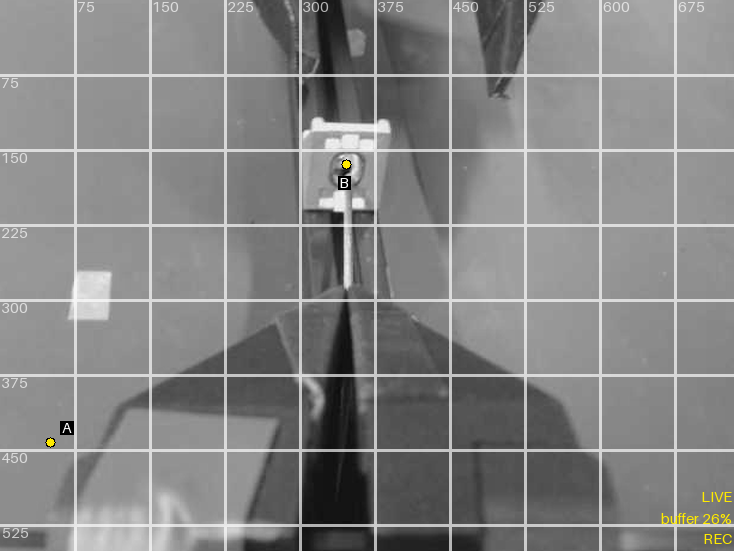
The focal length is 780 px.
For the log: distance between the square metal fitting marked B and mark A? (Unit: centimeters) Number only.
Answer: 10.2
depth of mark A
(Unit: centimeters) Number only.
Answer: 19.4
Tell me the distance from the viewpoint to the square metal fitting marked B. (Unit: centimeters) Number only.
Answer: 19.5
